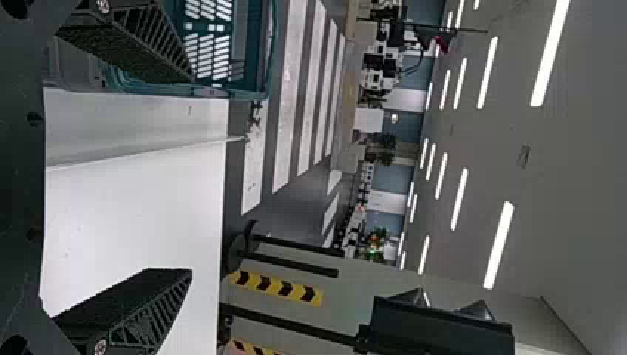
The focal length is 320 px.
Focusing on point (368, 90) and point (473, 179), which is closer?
point (473, 179)

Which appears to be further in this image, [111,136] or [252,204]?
[252,204]

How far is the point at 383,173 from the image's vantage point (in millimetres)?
12886

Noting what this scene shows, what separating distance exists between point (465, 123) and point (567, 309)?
512.6cm

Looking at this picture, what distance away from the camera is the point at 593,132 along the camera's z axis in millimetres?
2568

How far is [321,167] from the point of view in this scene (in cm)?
595.1

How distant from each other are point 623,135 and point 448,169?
217.89 inches

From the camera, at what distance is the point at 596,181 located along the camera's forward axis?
2442mm

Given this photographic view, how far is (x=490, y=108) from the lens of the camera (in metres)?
5.38

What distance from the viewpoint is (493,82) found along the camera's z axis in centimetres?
546.1

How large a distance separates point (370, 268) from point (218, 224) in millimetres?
2599

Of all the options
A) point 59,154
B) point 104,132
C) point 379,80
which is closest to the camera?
point 59,154

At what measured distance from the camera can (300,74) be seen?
3.71 meters

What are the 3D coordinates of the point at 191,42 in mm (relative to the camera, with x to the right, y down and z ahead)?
(-192, -210, 501)

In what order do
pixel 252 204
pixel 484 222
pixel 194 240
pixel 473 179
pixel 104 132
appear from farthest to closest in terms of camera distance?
1. pixel 473 179
2. pixel 484 222
3. pixel 252 204
4. pixel 194 240
5. pixel 104 132

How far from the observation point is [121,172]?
17.41 inches

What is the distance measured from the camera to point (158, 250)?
549 millimetres

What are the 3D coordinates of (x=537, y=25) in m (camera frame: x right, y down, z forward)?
(2.852, -1.916, 4.047)

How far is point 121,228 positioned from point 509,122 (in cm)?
499.7

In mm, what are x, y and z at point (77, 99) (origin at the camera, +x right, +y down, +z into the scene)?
(-275, -89, 370)

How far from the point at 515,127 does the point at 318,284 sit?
3351 millimetres

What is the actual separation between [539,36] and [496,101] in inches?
51.00

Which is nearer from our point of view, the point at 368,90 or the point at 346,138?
the point at 346,138
